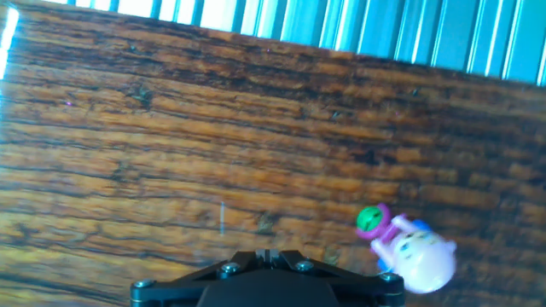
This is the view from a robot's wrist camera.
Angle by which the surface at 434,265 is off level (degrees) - 3 degrees
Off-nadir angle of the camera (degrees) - 4 degrees
